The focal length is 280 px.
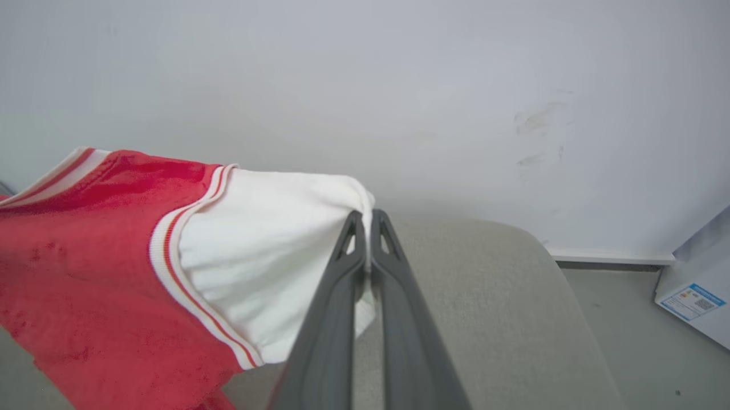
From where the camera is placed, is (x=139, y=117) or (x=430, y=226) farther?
(x=139, y=117)

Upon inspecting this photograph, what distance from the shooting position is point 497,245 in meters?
0.41

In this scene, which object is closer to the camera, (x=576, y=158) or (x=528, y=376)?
(x=528, y=376)

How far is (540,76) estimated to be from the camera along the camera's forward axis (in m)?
0.46

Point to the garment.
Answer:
(268,250)

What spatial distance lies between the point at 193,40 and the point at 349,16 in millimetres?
260

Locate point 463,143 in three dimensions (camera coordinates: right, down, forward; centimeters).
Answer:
(20.1, -11.7, 55.6)

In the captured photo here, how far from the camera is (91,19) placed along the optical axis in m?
0.42

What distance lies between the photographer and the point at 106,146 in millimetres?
602

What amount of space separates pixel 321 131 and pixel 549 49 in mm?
412

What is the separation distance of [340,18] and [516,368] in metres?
0.51

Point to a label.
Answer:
(696, 296)

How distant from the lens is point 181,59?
465mm

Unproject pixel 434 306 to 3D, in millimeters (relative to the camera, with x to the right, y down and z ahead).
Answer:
(87, 127, 334)

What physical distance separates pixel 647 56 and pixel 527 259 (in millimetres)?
397

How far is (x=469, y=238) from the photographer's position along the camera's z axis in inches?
16.24

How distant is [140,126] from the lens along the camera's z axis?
0.56 m

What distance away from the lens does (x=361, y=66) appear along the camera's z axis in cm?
46.4

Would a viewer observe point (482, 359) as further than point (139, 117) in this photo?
No
